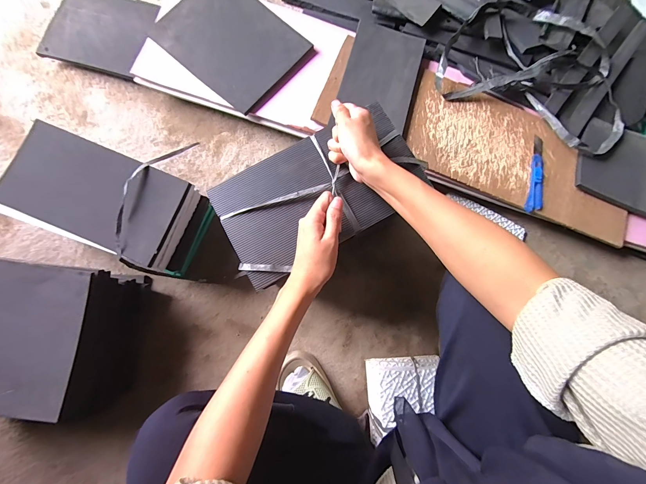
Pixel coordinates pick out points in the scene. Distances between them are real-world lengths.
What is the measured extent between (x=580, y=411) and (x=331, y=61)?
0.689 metres

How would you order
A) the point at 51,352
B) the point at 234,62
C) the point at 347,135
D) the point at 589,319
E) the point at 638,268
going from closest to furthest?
1. the point at 589,319
2. the point at 347,135
3. the point at 51,352
4. the point at 234,62
5. the point at 638,268

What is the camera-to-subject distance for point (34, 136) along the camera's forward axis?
472mm

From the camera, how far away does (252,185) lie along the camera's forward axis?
409 millimetres

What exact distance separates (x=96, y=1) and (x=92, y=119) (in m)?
0.285

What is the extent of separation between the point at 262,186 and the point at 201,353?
40.1 cm

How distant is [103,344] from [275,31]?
2.298 feet

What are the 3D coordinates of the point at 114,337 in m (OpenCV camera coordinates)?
(-0.376, 0.172, 0.513)

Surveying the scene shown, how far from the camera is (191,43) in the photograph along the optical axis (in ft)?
2.029

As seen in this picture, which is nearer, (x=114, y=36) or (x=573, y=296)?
(x=573, y=296)

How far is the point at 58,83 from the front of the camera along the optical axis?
0.670m

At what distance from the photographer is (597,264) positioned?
67.4 cm

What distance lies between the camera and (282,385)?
558 millimetres

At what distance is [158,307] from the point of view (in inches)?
23.65

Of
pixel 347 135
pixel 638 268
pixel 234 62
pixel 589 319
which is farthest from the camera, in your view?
pixel 638 268

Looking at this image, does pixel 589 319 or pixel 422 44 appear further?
pixel 422 44

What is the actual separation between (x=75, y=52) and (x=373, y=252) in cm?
81.2

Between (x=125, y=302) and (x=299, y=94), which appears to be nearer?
(x=125, y=302)

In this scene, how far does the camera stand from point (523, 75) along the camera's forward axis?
620 mm

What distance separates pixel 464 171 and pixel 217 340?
2.067 ft

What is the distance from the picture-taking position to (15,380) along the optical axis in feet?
1.388

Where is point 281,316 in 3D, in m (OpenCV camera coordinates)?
(-0.043, 0.078, 0.298)

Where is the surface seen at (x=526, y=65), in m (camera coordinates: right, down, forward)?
(0.441, -0.383, 0.635)
